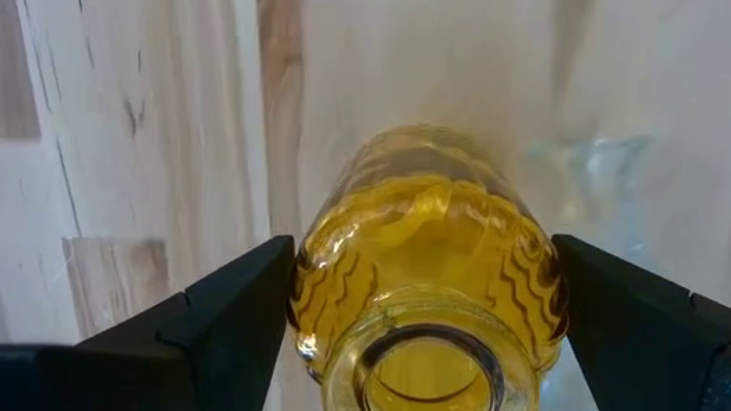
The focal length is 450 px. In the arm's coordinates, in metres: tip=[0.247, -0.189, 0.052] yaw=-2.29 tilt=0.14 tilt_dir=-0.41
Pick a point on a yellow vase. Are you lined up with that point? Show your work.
Yellow vase: pixel (429, 303)
Spot straight below the gripper: (428, 257)
Gap right in the image ≈ -0.001 m
Gap up in the image ≈ 0.002 m
Image right, in the arm's axes = (cos(yaw), sin(yaw)) = (cos(-2.29), sin(-2.29)) = (-0.659, -0.752)
Image up, in the arm's axes = (-sin(yaw), cos(yaw)) = (0.752, -0.659)
Move = gap right × image right + gap up × image up = -0.001 × (-0.659, -0.752) + 0.002 × (0.752, -0.659) = (0.002, -0.001) m
Goal = tip + move = (0.247, -0.189) + (0.002, -0.001) = (0.249, -0.190) m
Length of the move = √(0.002² + (-0.001)²) = 0.002 m
Lined up (within 0.02 m)? 0.002 < 0.02, so yes
